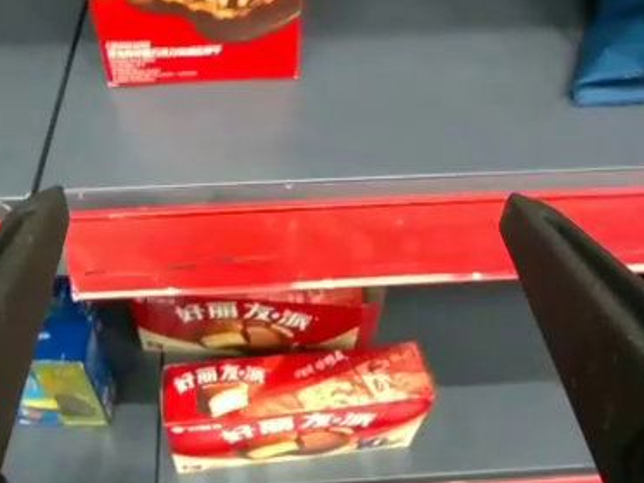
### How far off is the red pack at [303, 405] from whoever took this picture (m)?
0.49 m

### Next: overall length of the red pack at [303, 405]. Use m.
0.24 m

